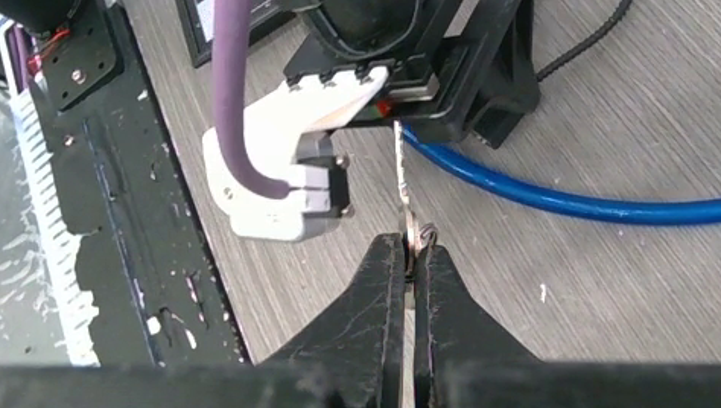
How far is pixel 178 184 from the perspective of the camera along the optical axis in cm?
48.0

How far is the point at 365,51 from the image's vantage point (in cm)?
27.0

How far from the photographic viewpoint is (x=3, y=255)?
1.776ft

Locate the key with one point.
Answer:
[400,166]

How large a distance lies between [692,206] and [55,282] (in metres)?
0.437

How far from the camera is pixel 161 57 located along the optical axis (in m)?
0.523

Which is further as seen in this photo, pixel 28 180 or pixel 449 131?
pixel 28 180

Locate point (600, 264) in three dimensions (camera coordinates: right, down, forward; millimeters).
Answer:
(125, 31, 332)

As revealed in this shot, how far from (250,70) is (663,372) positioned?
1.525 ft

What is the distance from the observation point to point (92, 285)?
49.0cm

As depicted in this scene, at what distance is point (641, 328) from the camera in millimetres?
316

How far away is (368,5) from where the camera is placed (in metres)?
0.260

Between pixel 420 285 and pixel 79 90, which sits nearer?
pixel 420 285

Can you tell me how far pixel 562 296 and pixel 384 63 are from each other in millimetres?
160

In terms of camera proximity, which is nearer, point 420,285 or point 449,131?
point 420,285

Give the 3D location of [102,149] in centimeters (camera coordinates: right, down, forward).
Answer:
(-19.6, -4.2, 52.3)

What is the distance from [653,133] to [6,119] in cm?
52.2

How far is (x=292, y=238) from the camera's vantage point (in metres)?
0.249
